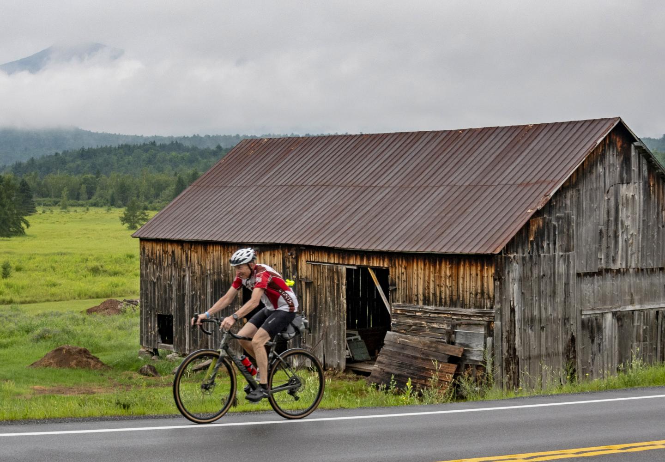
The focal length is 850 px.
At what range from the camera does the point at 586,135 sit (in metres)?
19.8

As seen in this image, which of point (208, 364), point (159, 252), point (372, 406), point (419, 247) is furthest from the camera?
point (159, 252)

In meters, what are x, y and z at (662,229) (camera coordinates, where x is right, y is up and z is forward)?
(8.32, 0.03, 21.45)

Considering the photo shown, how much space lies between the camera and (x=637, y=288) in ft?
68.0

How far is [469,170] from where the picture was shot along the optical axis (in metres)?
20.9

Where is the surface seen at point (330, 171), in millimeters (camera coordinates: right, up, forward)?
(-45, 1669, 23953)

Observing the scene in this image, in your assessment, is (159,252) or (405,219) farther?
(159,252)

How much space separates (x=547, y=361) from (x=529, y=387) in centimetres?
80

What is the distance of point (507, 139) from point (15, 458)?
52.3 feet

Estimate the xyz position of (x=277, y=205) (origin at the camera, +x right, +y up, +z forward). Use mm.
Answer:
(-1507, 687, 23250)

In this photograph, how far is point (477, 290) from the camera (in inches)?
699

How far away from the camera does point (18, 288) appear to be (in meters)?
45.5

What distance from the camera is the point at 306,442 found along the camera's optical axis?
901 centimetres

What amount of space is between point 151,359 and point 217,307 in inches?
639

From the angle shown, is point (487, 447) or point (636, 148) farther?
point (636, 148)

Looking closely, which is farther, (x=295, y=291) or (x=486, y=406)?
(x=295, y=291)

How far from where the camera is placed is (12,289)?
4519 cm

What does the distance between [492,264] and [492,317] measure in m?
1.09

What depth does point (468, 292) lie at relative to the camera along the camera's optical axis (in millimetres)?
17906

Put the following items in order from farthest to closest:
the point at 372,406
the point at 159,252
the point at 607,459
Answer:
the point at 159,252, the point at 372,406, the point at 607,459

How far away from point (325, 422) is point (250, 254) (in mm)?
2215

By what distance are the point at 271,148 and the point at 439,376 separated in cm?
1199

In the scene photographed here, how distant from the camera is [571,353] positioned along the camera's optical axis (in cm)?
1903
